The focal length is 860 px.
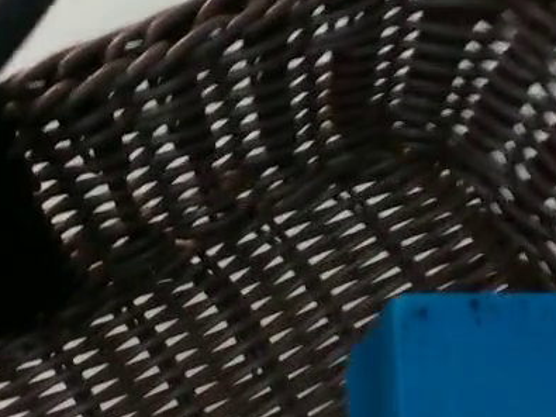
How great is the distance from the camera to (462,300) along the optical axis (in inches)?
4.35

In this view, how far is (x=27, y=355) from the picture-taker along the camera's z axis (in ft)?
0.910

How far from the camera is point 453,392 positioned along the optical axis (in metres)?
0.106

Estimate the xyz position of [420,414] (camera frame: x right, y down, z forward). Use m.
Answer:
(0.018, 0.025, 0.105)

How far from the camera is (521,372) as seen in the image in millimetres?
108

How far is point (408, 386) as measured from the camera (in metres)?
0.106

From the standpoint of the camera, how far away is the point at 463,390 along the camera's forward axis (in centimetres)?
10.6

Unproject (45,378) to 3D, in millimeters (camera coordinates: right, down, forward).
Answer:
(-76, 55, 275)

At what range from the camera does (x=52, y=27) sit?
42.1 centimetres

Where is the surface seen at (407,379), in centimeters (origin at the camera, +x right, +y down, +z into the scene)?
(1.6, 2.1, 10.7)

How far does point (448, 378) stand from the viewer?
10.7cm

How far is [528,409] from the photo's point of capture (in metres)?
0.106
